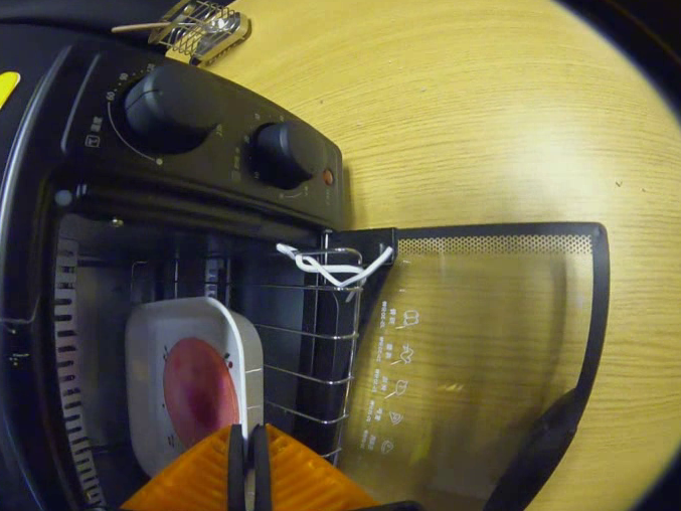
Question: When you look at this photo, can you tell me which of the two, the spot at [400, 133] or the spot at [225, 57], is positioned farther away from the camera that took it?
Answer: The spot at [225, 57]

Question: Distance of the spot at [146, 175] from the lens?
Answer: 96 mm

Question: Give me the depth of the spot at [443, 253].
Answer: 194 mm

Question: Which is more close to camera, the spot at [78, 112] or the spot at [475, 233]?
Answer: The spot at [78, 112]

Question: Is the camera more than 510 mm away from the spot at [390, 328]? Reply YES or NO.
Answer: NO

